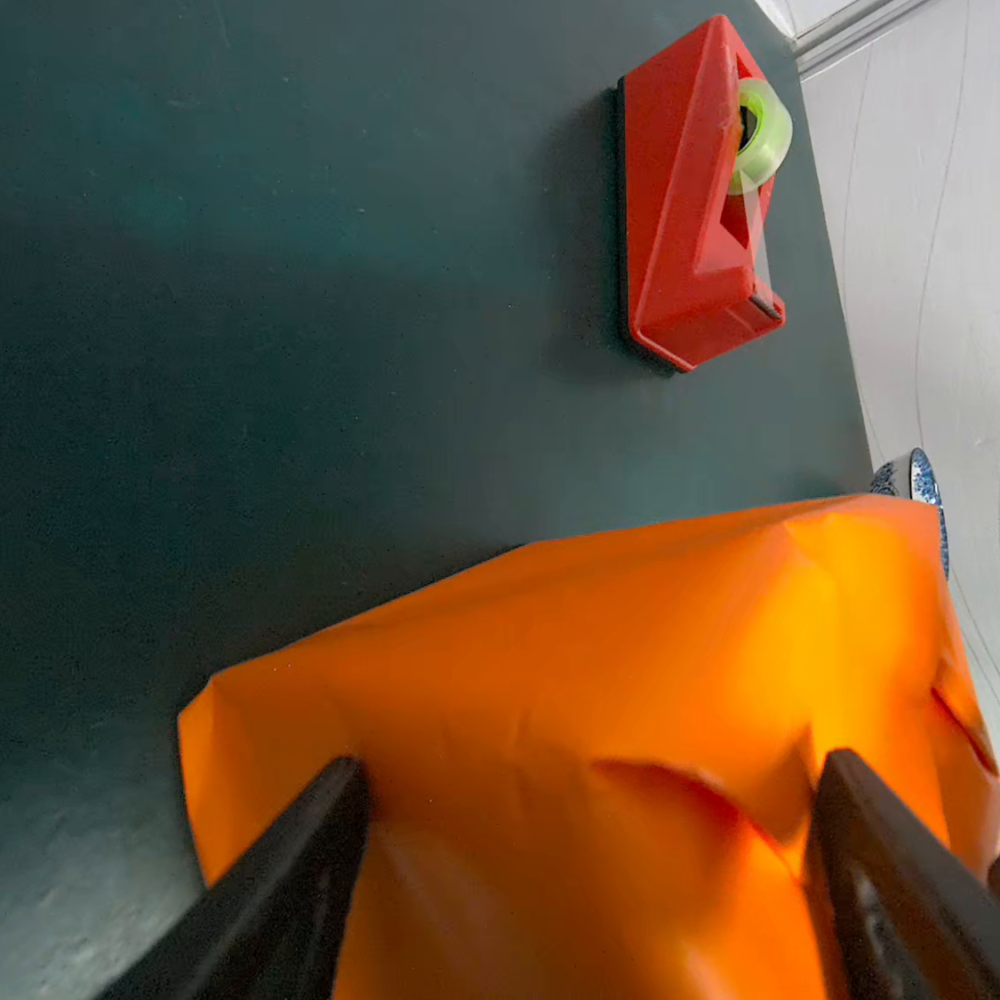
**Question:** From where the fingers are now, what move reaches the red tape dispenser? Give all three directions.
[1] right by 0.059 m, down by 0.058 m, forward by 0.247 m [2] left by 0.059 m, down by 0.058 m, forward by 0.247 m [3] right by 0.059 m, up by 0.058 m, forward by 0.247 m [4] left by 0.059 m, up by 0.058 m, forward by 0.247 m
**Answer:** 3

